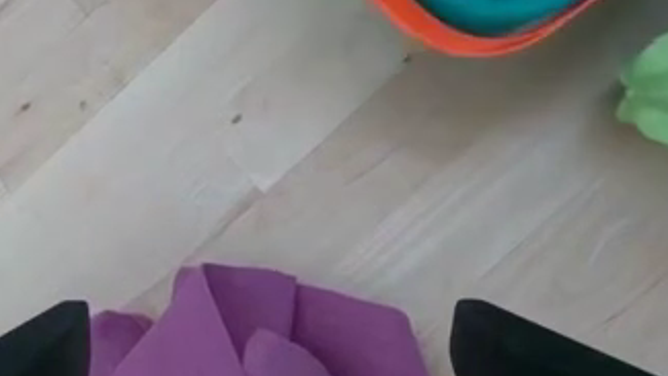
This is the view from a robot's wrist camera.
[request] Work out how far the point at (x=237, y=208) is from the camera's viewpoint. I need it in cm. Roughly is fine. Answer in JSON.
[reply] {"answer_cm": 32}
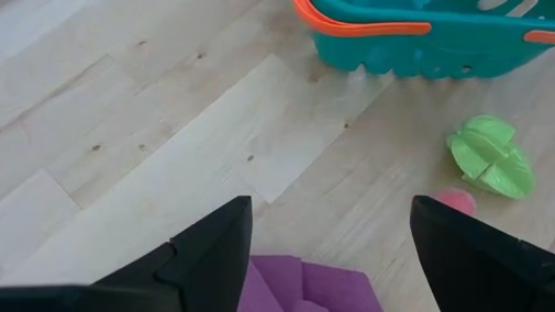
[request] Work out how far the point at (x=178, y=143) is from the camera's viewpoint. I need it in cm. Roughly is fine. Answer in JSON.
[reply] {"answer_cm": 29}
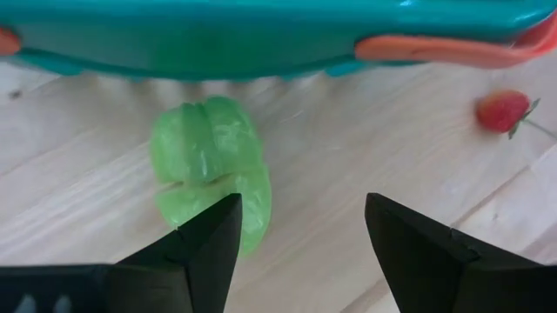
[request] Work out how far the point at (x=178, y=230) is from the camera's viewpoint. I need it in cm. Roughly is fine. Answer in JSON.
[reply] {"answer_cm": 7}
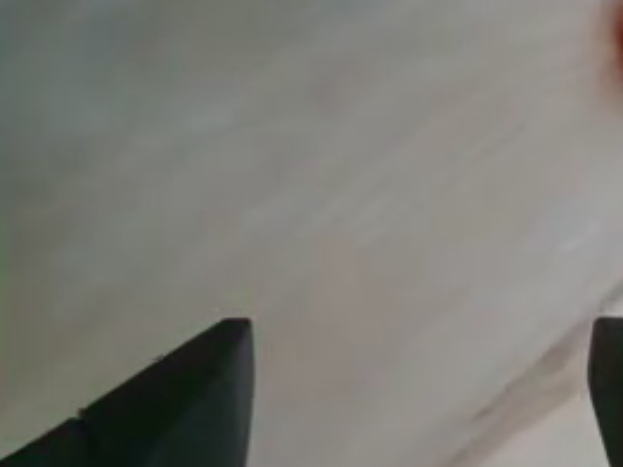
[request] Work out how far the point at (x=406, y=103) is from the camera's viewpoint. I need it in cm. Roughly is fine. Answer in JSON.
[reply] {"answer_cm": 16}
